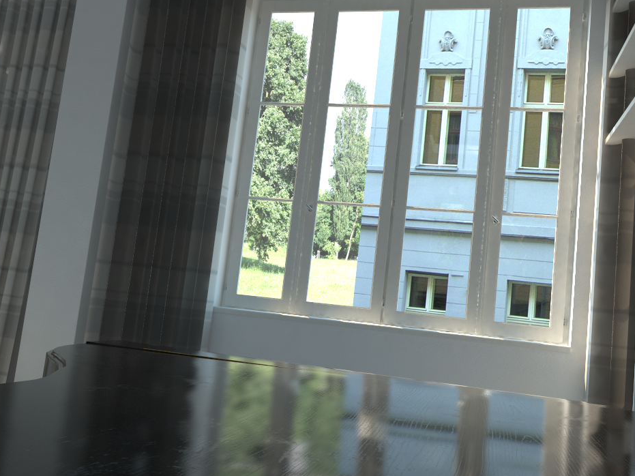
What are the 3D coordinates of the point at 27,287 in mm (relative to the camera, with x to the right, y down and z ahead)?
(-1863, 318, 3923)

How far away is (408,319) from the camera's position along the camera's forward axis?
11.1ft

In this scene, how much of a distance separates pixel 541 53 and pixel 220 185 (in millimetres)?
2011

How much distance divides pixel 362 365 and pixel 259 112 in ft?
5.51

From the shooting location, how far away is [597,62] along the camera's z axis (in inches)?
127

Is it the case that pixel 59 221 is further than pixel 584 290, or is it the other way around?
pixel 59 221

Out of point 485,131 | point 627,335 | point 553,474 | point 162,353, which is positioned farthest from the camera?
point 485,131

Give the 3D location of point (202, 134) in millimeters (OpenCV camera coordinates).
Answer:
(-699, -635, 3706)

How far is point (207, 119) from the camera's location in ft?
11.9

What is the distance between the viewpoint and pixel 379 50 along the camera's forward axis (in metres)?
3.66

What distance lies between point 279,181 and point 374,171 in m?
0.59

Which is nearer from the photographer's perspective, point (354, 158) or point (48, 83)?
point (354, 158)

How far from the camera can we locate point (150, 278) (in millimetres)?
3565

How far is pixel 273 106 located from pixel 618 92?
196 centimetres

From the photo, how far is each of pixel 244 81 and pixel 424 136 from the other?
1172 millimetres

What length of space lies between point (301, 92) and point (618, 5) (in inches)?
71.2

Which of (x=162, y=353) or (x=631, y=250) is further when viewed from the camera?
(x=631, y=250)

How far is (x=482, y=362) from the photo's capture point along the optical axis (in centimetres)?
316

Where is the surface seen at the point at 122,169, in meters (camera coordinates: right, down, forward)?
(-1.23, -0.43, 3.84)

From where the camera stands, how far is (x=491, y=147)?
3391 mm

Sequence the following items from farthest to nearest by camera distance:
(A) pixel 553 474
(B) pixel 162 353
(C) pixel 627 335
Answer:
1. (C) pixel 627 335
2. (B) pixel 162 353
3. (A) pixel 553 474

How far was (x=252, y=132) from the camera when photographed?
3.79 m

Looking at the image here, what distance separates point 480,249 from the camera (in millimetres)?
3336
